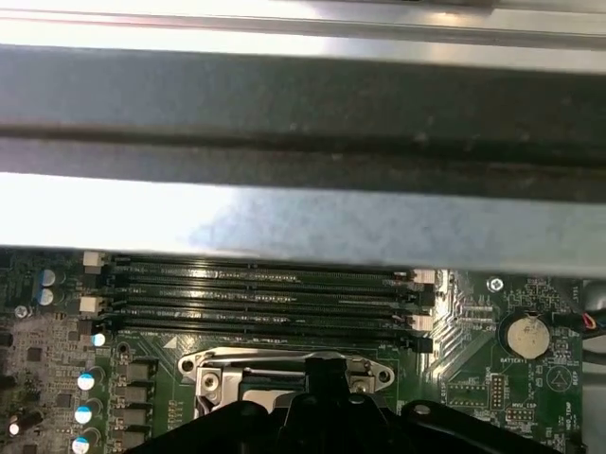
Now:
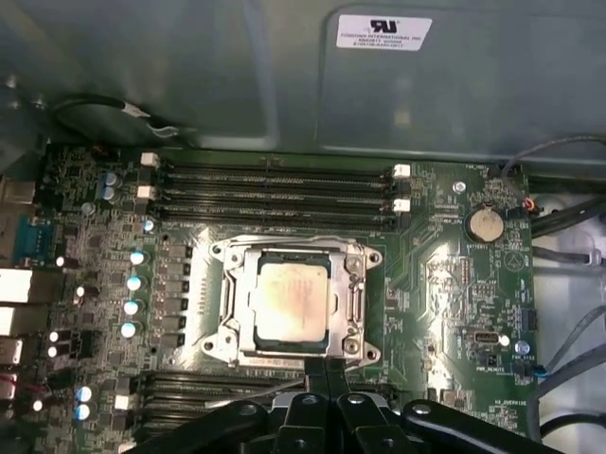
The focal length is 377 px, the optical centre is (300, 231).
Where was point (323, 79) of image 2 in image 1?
hidden
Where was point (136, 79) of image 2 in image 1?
hidden
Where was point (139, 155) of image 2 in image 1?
hidden
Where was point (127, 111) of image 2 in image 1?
hidden
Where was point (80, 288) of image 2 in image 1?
[14, 424]
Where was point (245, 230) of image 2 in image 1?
[223, 340]
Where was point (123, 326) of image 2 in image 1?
out of view
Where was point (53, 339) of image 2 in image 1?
out of view
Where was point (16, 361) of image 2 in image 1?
out of view
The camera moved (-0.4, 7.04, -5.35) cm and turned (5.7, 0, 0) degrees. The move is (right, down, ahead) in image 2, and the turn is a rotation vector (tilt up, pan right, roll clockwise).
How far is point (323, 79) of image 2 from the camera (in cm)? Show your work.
In image 1: hidden, so can't triangulate
Estimated depth ~ 15.8 cm
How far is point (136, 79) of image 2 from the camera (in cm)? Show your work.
In image 1: hidden, so can't triangulate
Estimated depth ~ 16.9 cm
